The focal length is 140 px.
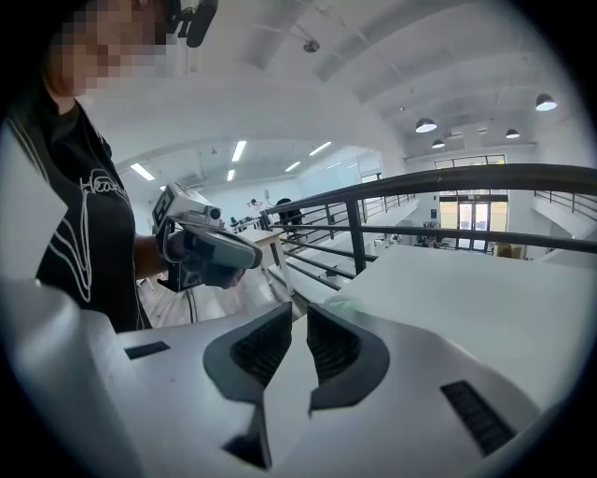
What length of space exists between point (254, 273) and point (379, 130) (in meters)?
5.526

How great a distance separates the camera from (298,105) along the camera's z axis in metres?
2.093

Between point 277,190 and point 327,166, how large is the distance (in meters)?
2.651

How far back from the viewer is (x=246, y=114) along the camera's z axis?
1.675 metres

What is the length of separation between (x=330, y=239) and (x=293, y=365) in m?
2.905

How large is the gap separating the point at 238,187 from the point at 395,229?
684.6 cm

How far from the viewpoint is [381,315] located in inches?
9.15

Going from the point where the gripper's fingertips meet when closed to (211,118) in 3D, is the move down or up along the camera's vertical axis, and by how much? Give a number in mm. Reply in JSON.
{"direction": "up", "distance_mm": 1699}

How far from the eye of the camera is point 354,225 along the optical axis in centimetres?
77.3

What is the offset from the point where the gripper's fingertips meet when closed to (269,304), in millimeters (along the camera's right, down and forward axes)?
(-334, 750, 1431)

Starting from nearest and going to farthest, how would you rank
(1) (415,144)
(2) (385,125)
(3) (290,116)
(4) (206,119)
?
(4) (206,119) → (3) (290,116) → (2) (385,125) → (1) (415,144)

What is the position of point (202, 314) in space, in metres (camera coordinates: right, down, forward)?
(-1.288, 1.052, 1.546)

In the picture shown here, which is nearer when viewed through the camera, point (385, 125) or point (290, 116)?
point (290, 116)

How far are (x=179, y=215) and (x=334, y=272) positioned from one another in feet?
3.532

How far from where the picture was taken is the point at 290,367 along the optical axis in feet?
0.552

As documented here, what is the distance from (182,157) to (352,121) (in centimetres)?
511.1

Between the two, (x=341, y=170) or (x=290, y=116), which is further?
(x=341, y=170)

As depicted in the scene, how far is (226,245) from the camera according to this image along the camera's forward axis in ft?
0.517

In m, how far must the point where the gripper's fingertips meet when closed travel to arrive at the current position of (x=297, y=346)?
0.163

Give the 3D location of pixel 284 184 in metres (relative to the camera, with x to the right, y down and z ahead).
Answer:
(-0.661, -2.611, 6.791)

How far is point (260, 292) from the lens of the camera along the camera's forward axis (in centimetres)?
181.8

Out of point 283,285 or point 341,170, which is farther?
point 341,170

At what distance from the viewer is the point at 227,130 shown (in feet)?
5.197

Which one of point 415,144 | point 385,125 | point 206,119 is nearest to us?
point 206,119

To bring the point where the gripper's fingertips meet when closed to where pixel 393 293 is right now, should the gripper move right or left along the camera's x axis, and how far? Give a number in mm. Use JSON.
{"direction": "right", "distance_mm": 225}

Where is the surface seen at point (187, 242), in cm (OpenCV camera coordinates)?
(-14.6, 0.8, 15.9)

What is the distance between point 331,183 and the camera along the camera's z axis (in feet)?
19.156
